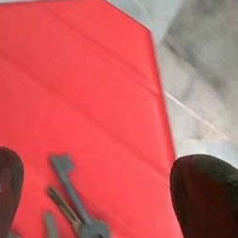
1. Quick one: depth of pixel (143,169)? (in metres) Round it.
0.24m from the camera.
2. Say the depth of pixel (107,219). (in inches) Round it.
9in.
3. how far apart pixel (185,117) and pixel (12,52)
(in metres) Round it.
Around 0.52m.
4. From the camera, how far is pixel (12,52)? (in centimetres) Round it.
It's about 26cm away.
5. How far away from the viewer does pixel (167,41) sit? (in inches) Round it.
It's 31in away.
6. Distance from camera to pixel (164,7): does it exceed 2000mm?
No.
